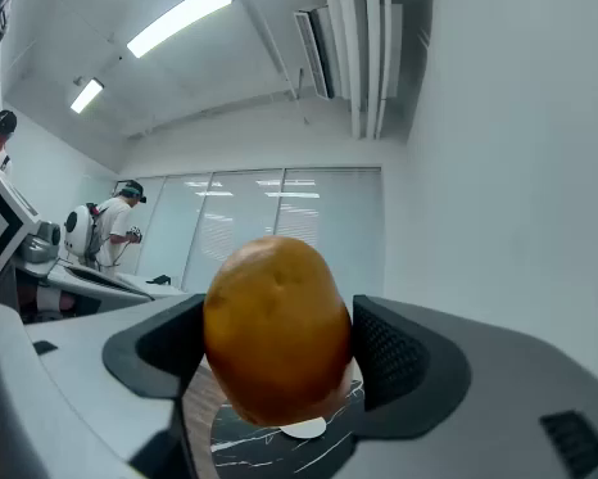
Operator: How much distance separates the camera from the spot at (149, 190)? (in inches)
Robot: 108.4 inches.
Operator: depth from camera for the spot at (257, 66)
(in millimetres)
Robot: 1724 millimetres.
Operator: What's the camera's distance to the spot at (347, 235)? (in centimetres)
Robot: 180.0 centimetres.
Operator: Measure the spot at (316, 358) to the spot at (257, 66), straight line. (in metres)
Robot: 2.723 metres.
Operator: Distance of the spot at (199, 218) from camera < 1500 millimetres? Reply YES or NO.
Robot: NO.
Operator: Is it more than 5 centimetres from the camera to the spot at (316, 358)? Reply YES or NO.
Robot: YES.
